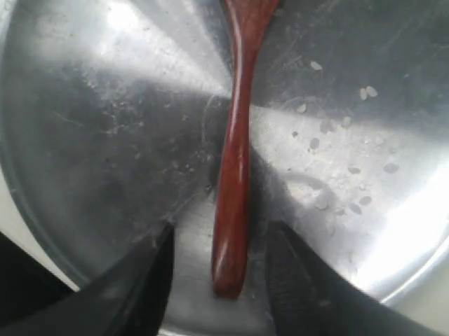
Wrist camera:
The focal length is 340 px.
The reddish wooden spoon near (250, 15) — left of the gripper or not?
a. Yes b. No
b

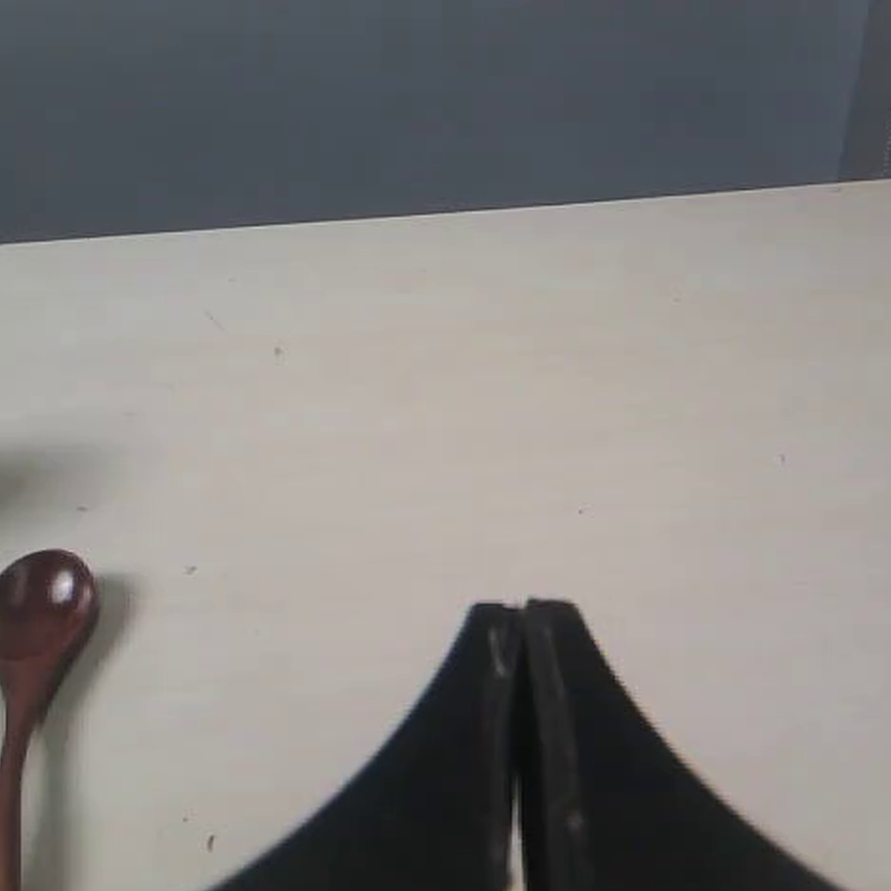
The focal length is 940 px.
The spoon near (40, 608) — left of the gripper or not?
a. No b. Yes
b

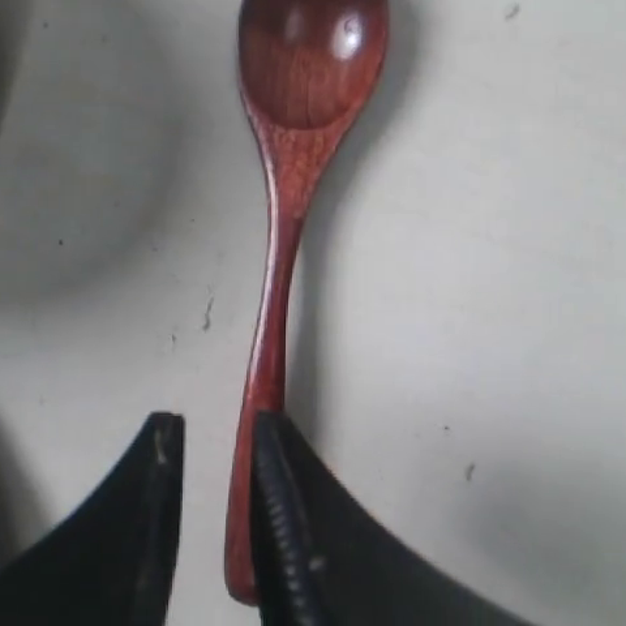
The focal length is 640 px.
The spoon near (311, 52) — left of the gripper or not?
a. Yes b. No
b

